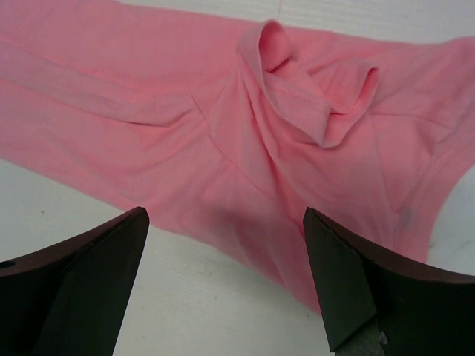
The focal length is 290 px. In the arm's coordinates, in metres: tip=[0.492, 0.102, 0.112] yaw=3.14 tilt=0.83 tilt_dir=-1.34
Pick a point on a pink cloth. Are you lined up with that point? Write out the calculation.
Pink cloth: pixel (225, 125)
Where the gripper would land if lowered vertically: (258, 193)
Gap right in the image ~ -0.028 m
Gap up in the image ~ 0.056 m
Image right, in the arm's axes = (cos(yaw), sin(yaw)) = (cos(3.14), sin(3.14)) = (-1.000, 0.002)
Image up, in the arm's axes = (-sin(yaw), cos(yaw)) = (-0.002, -1.000)
Move = gap right * image right + gap up * image up = -0.028 * (-1.000, 0.002) + 0.056 * (-0.002, -1.000) = (0.028, -0.056) m
Target = tip + move = (0.492, 0.102) + (0.028, -0.056) = (0.520, 0.046) m
Length of the move = sqrt(0.028**2 + (-0.056)**2) = 0.063 m
Lined up (within 0.02 m)? 0.063 >= 0.02, so no
